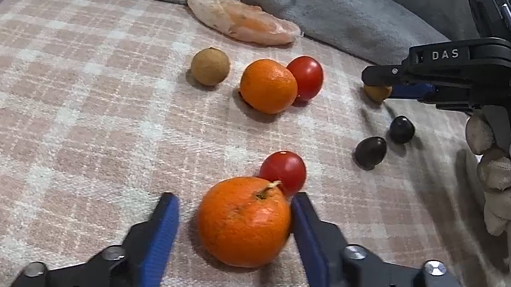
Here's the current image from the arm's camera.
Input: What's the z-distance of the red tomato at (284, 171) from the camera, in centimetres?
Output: 13.7 centimetres.
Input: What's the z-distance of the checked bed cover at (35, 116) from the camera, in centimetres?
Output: 12.3 centimetres.
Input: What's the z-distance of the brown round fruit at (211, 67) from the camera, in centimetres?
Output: 16.8 centimetres.
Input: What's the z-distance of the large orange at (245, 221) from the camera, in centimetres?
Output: 10.0 centimetres.
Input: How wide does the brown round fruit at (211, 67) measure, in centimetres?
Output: 2.5 centimetres.
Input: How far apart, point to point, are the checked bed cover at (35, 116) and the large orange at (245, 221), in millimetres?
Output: 119 millimetres.
